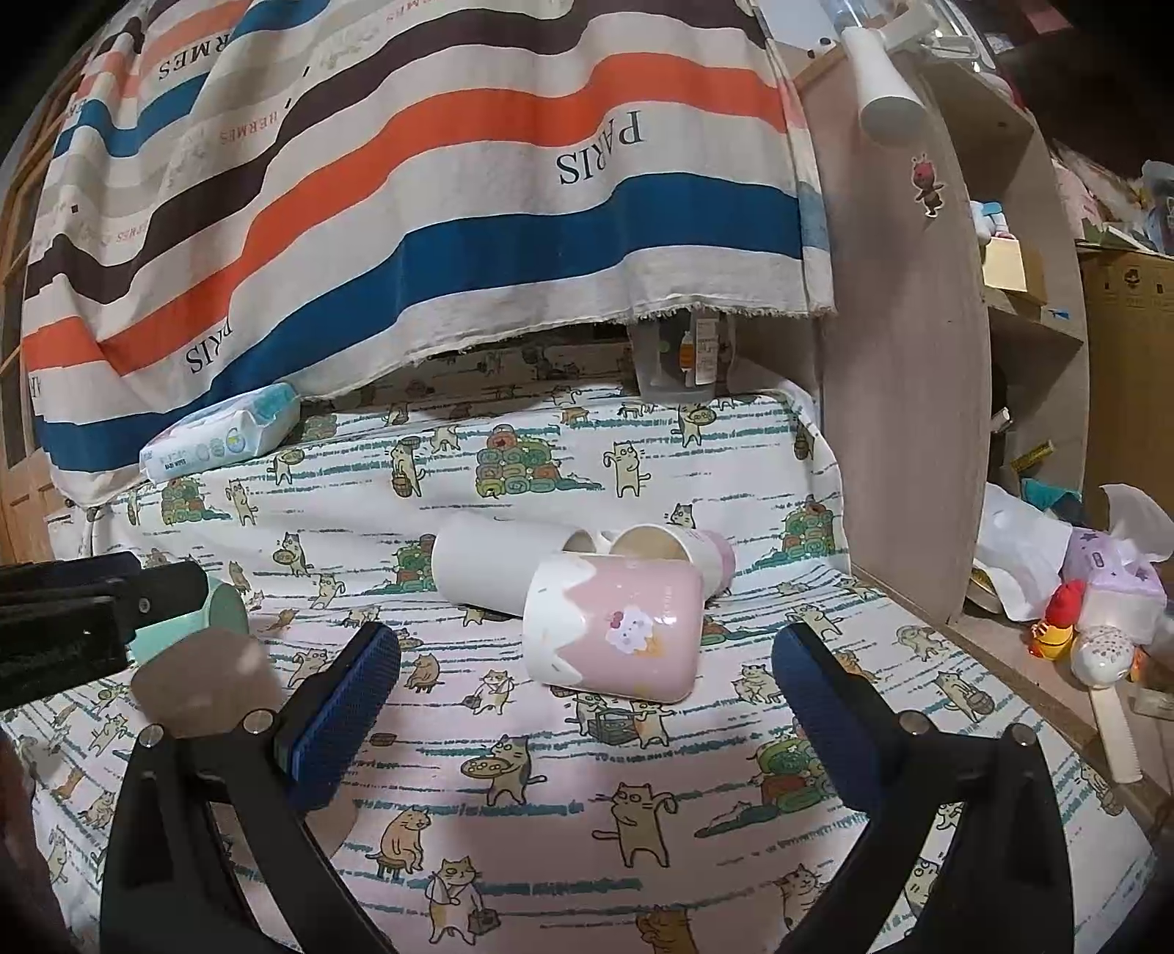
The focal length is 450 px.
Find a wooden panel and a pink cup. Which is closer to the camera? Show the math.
Wooden panel: at (903, 368), depth ≈ 28.7 cm
Pink cup: at (617, 635), depth ≈ 22.0 cm
Comparison: 22.0 < 28.7
Answer: pink cup
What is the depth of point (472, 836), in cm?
15.8
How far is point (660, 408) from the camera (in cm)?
40.5
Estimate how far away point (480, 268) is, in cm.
33.2
